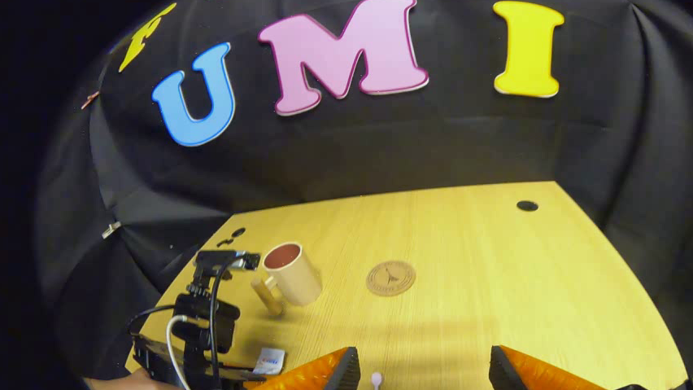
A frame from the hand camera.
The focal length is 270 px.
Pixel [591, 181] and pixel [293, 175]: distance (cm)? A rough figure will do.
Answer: 88 cm.
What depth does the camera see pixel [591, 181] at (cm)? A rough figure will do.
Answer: 52 cm.
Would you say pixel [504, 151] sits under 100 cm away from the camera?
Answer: Yes.
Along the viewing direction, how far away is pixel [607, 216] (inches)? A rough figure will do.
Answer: 19 in.
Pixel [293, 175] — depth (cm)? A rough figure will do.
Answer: 74 cm.
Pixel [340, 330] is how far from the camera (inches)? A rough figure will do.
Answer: 14 in.
